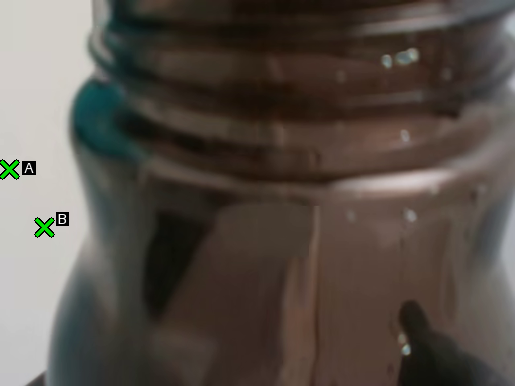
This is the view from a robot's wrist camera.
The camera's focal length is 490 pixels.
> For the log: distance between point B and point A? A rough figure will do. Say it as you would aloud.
Four centimetres
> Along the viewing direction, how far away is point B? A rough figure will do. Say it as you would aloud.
Twenty-six centimetres
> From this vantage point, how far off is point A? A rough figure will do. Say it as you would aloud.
Twenty-three centimetres
